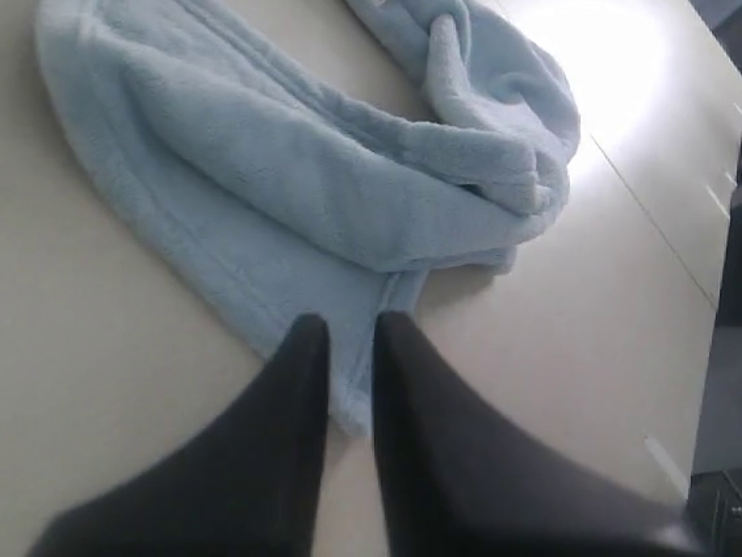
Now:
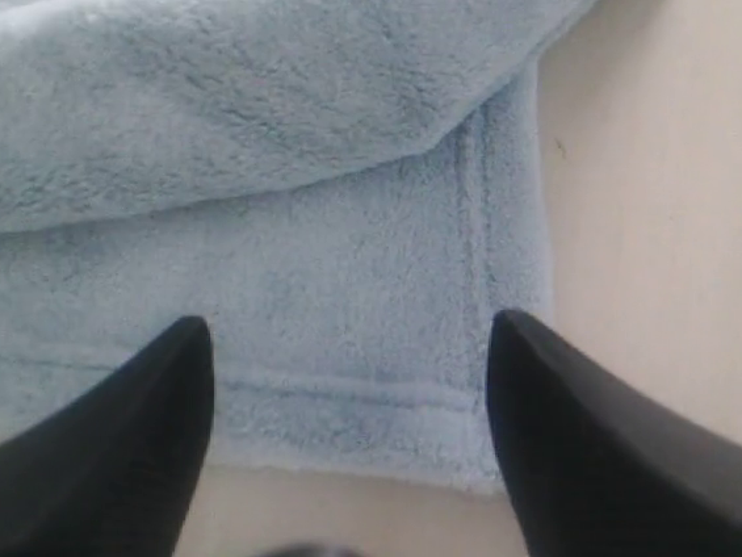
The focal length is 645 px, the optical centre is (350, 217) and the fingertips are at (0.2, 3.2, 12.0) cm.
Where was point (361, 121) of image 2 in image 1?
[371, 238]
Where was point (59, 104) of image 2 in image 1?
[279, 152]
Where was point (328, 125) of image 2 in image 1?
[362, 230]
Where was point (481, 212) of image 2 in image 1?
[382, 312]
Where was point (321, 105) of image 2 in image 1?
[367, 220]
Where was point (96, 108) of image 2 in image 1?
[293, 163]
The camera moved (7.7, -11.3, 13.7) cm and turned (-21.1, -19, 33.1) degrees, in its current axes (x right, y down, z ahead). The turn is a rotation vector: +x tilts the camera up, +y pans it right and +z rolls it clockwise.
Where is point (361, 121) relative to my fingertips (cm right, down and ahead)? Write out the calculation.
Match in image 1: (371, 238)
Lens distortion: small
Without the rotation = (371, 238) rotated by (21.1, 19, -33.1) degrees = (529, -88)
Parallax in y = -88 - 121 = -209 px
Pixels from centre = -88 - 217 = -305 px
Depth = (focal length * move down - pixels from centre * move ahead) / parallax = (645 * (-11.3) - (-305) * 13.7) / (-209) = (-7288.5 - (-4178.5)) / (-209) = -3110 / (-209) = 14.9 cm
Right of the camera = (x - centre x) * depth / focal length = (361 - 350) * 14.9 / 645 = 0.3 cm
Down from the camera = (y - centre y) * depth / focal length = (121 - 217) * 14.9 / 645 = -2.2 cm
From the fingertips = (right, down, depth) - fingertips = (0.3, -2.2, 14.9) - (0.2, 3.2, 12.0) = (0.1, -5.4, 2.9) cm
If I closed now, would that point be between the fingertips? no
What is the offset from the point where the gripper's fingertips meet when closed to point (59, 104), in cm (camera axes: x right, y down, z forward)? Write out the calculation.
Match in image 1: (279, 152)
Lens distortion: small
Without the rotation = (279, 152) rotated by (21.1, 19, -33.1) degrees = (388, -106)
Parallax in x = 388 - 59 = 329 px
Pixels from centre = 388 - 350 = 38 px
Depth = (focal length * move right - pixels from centre * move ahead) / parallax = (645 * 7.7 - 38 * 13.7) / 329 = (4966.5 - 520.6) / 329 = 4445.9 / 329 = 13.5 cm
Right of the camera = (x - centre x) * depth / focal length = (59 - 350) * 13.5 / 645 = -6.1 cm
Down from the camera = (y - centre y) * depth / focal length = (104 - 217) * 13.5 / 645 = -2.4 cm
From the fingertips = (right, down, depth) - fingertips = (-6.1, -2.4, 13.5) - (0.2, 3.2, 12.0) = (-6.3, -5.6, 1.5) cm
If I closed now, would that point be between the fingertips? no
